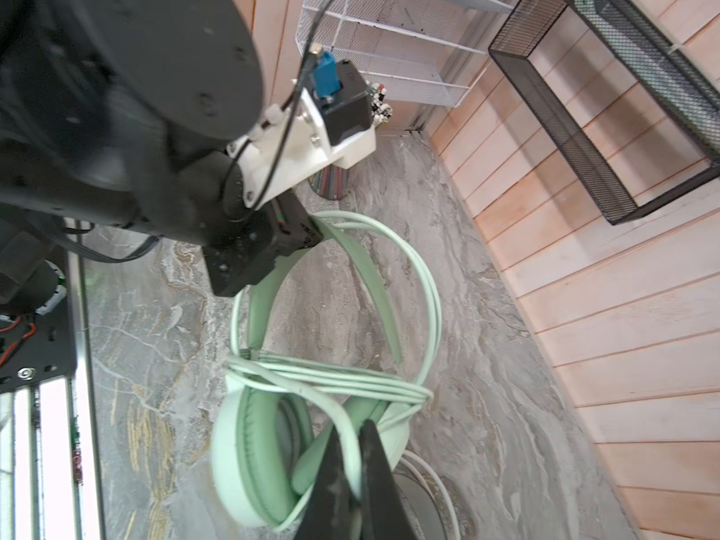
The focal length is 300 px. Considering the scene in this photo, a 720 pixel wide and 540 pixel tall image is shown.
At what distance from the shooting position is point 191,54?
86mm

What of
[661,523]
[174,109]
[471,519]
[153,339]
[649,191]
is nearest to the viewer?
[174,109]

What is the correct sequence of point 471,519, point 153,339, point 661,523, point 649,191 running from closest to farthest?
point 153,339 → point 471,519 → point 649,191 → point 661,523

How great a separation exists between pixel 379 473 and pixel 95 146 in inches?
5.08

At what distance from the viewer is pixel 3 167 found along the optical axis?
0.105 metres

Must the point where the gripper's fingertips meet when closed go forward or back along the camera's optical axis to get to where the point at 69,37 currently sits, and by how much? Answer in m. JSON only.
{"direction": "back", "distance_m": 0.017}

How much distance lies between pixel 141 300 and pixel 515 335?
2.106ft

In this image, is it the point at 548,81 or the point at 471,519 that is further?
the point at 548,81

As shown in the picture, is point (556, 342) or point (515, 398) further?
point (556, 342)

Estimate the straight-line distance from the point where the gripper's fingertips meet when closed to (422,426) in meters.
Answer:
0.418

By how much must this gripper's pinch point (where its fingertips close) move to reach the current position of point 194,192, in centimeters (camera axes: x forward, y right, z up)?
(6.2, -8.4, 8.7)

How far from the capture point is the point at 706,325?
463 mm

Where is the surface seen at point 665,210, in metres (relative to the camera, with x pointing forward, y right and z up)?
(0.477, 0.467, 0.086)

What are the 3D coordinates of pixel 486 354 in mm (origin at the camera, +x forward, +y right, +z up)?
(568, 231, -146)

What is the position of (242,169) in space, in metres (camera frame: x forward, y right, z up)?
(0.183, -0.073, 0.058)

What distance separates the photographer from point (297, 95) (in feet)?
0.522

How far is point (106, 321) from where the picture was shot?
0.359 metres

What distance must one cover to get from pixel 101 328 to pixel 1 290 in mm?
131

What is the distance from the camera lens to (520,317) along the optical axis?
64.4 centimetres

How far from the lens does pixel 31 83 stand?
0.293 feet

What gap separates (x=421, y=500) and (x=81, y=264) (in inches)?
20.89

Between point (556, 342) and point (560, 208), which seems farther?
point (556, 342)

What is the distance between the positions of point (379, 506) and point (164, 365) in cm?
39.3

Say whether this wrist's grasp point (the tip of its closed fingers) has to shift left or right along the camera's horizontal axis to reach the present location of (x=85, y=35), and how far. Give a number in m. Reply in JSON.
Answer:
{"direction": "left", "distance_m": 0.067}

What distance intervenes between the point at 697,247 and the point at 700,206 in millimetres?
56

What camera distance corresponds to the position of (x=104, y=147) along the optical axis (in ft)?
0.325

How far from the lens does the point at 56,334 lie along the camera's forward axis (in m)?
0.329
